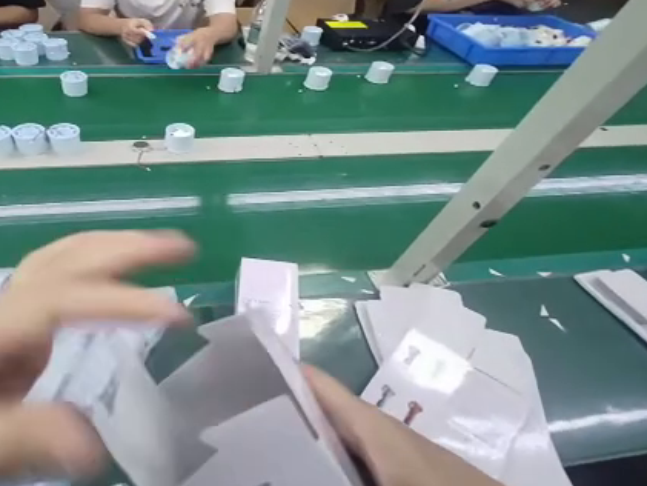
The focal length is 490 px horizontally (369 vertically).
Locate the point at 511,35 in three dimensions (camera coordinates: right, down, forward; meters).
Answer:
(0.509, -0.735, 1.353)

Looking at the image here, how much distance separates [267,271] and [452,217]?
0.758ft

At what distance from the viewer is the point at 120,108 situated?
3.286ft

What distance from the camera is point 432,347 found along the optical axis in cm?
70.5

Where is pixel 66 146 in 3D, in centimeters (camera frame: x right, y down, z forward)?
(-44.4, -20.7, 76.4)

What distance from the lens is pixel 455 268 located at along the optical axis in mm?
851

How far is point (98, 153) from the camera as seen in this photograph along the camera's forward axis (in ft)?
2.604

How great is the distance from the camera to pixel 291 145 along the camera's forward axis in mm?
963

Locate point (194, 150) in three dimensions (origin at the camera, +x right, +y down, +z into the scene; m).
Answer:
(-0.230, -0.215, 0.861)

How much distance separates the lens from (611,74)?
1.341 feet

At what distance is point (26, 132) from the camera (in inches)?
28.57

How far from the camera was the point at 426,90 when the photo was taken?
53.39 inches

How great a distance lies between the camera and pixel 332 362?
2.284 ft
